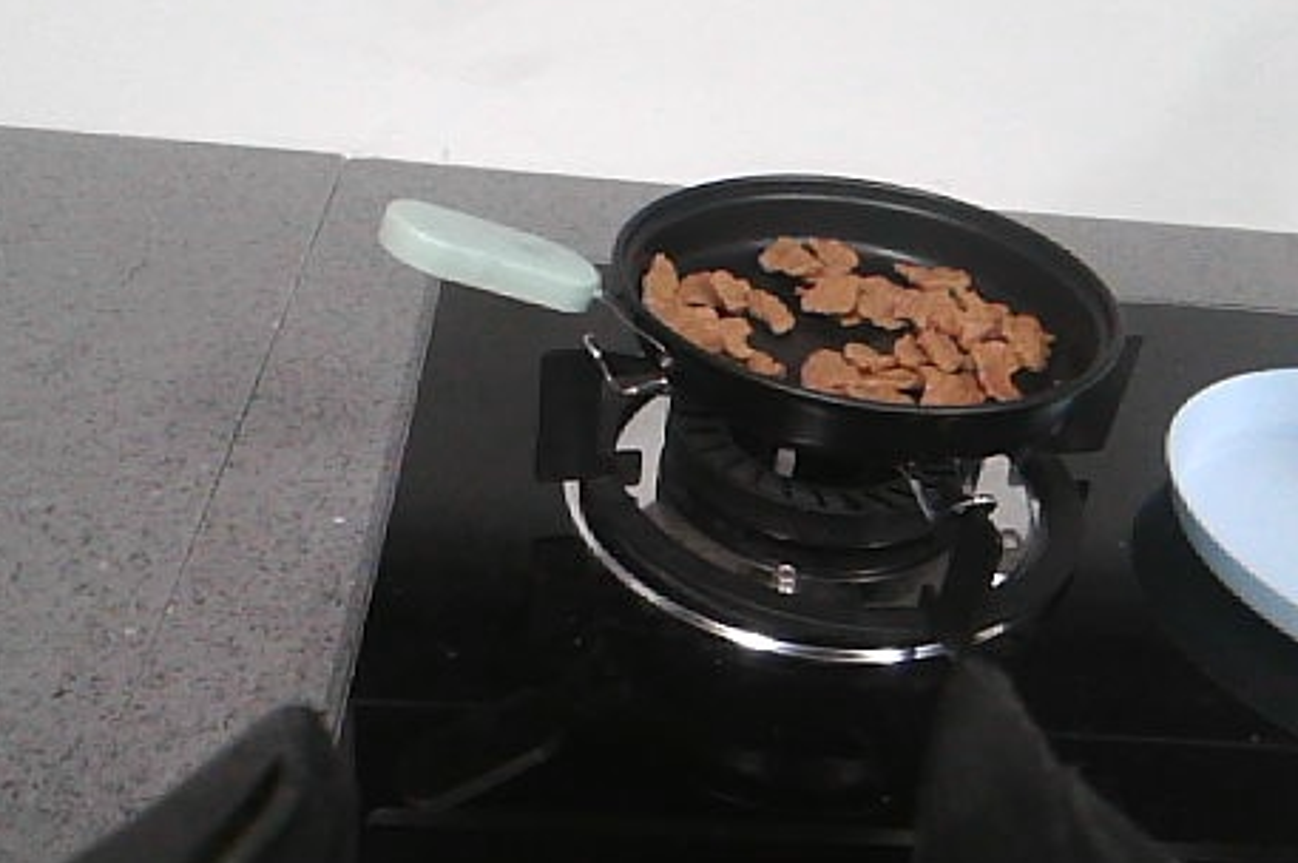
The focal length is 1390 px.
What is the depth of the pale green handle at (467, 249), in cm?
38.3
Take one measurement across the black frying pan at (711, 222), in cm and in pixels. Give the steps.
Actual span ≈ 21.5 cm
Edge pixels: (385, 226), (1109, 370)
Span in pixels = √((1109 - 385)² + (370 - 226)²) = 738 px
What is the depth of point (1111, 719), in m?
0.422
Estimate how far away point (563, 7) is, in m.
0.660
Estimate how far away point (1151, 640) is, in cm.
45.5
